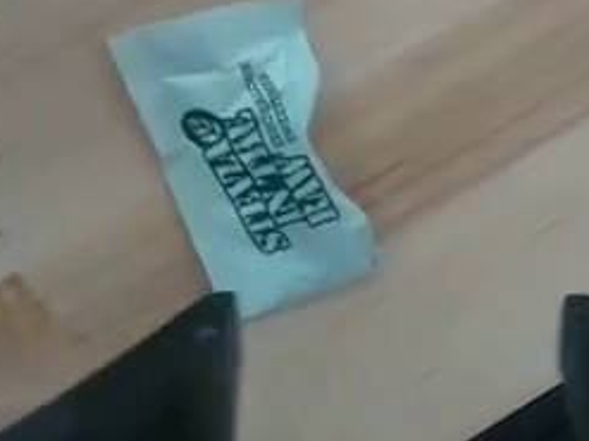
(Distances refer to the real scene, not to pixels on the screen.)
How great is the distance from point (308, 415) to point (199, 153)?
0.07 metres

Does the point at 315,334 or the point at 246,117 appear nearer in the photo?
the point at 246,117

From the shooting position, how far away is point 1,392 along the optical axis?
0.15 meters

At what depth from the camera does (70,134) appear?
13.7 cm

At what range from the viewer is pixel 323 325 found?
167 mm

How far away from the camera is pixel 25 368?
153 millimetres

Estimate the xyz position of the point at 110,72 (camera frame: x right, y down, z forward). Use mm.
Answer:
(-32, -26, 134)

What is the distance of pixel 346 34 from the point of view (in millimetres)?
142

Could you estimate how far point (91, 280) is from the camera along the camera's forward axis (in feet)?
0.49

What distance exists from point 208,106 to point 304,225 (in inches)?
1.21

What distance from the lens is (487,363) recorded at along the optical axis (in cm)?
18.3

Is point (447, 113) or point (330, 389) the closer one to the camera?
point (447, 113)

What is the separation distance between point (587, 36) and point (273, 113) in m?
0.07

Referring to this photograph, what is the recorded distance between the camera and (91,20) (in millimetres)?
130

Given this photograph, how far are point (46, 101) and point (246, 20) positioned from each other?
0.04 m

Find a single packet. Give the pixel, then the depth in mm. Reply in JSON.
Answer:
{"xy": [249, 163], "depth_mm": 143}

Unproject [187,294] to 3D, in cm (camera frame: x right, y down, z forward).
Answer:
(-2.1, 1.5, 15.5)
